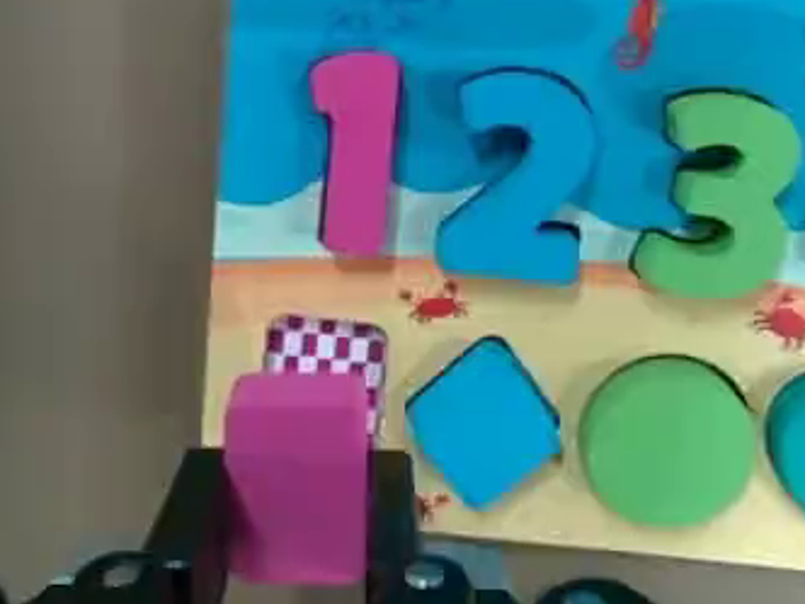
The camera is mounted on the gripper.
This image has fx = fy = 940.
<question>Let me know whether the blue diamond exceeds 11 mm in width. Answer yes or no.</question>
<answer>yes</answer>
